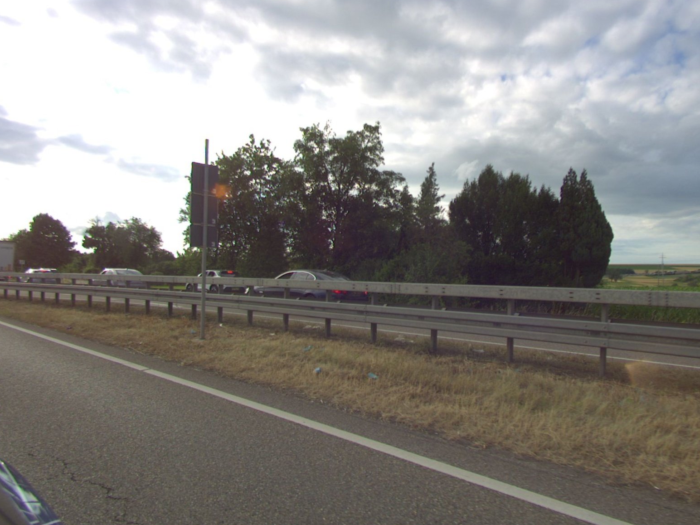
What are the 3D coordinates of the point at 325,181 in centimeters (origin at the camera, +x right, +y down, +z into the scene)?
(-145, -467, 2688)

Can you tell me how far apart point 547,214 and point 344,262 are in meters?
12.0

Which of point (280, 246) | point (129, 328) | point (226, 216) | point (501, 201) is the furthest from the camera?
point (226, 216)

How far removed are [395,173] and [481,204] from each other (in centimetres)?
549

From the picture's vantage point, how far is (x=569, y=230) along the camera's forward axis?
2399 centimetres

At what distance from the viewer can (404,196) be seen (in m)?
33.9

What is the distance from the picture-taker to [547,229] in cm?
2489

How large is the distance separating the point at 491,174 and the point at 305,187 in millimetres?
11645

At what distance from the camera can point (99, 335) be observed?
9796 mm

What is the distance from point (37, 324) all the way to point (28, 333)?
169 cm

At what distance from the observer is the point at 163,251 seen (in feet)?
161

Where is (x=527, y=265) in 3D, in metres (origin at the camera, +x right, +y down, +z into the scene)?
(9.86, 0.15, 24.59)

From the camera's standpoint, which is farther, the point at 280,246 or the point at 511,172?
the point at 280,246

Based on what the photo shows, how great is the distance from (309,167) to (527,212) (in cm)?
1247

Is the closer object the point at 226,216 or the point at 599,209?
the point at 599,209

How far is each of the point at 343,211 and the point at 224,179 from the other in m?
9.24

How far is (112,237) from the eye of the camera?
45.8 meters

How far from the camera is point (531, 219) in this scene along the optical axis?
81.5ft

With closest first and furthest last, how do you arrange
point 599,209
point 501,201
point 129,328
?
point 129,328 → point 599,209 → point 501,201

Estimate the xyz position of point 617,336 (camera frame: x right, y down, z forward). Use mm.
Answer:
(3274, 882, 5377)

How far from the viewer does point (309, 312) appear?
9.12m

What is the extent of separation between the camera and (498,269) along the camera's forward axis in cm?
2581

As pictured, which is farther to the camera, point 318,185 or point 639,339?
point 318,185
